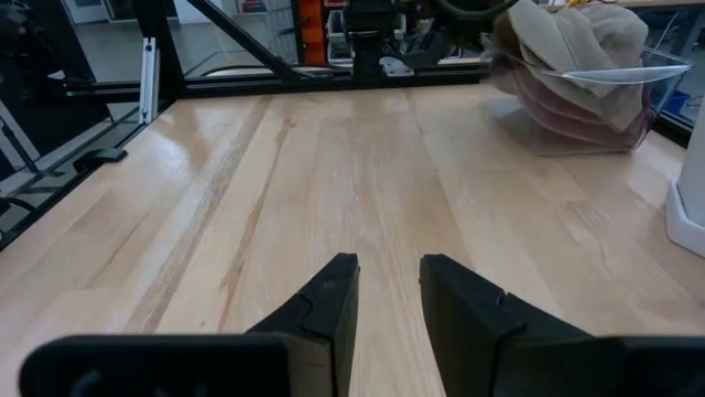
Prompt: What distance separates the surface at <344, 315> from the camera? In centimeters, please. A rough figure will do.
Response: ~7 centimeters.

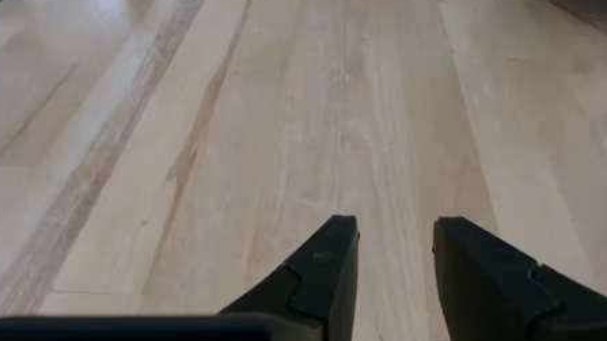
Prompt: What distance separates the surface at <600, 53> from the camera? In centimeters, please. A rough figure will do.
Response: ~37 centimeters.

